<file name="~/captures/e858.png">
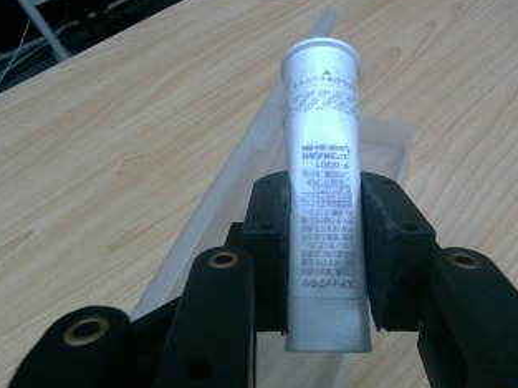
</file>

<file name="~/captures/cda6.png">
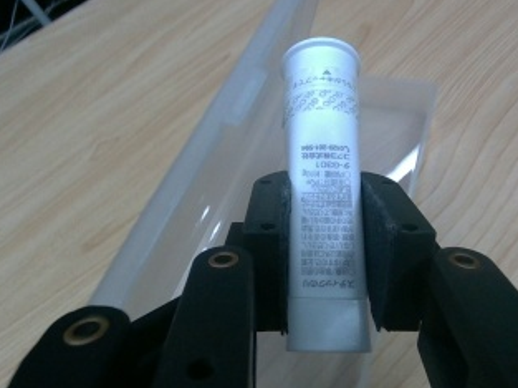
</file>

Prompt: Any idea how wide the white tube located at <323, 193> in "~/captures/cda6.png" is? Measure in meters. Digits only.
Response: 0.019

